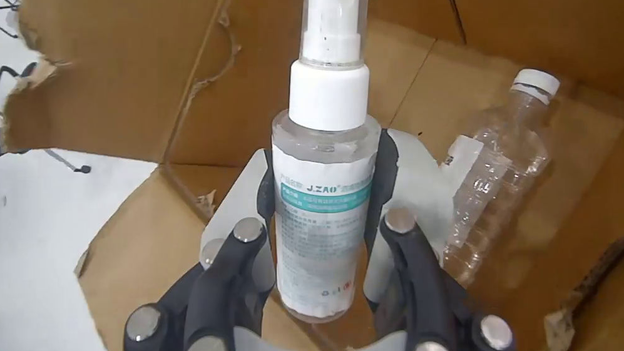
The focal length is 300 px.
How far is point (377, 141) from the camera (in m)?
0.103
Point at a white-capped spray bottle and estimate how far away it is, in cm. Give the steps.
Position in the image: (325, 139)
Edges: (272, 142), (378, 142)
Apparent size = 378 - 272 = 106 px
True size: about 3.5 cm
Depth = focal length * true size / apparent size = 300 * 3.5 / 106 = 9.9 cm
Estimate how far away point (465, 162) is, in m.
0.219
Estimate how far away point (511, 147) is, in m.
0.209
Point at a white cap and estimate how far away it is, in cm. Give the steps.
Position in the image: (539, 84)
Edges: (516, 76), (556, 92)
Apparent size = sqrt((556 - 516)^2 + (92 - 76)^2) = 43 px
True size: about 2.9 cm
Depth = focal length * true size / apparent size = 300 * 2.9 / 43 = 20.2 cm
